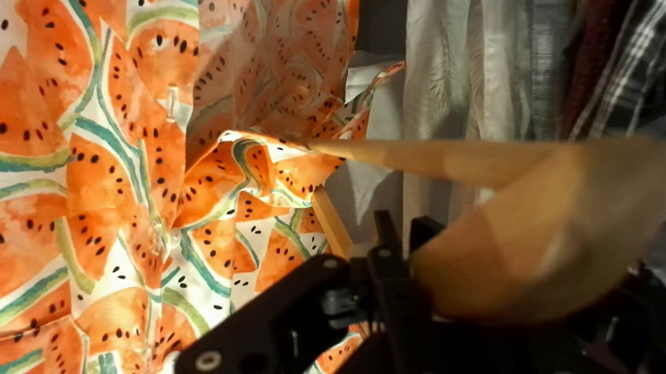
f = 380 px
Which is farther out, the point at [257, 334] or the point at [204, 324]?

The point at [204, 324]

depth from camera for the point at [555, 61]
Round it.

24 centimeters

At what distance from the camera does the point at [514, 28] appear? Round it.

25 centimeters

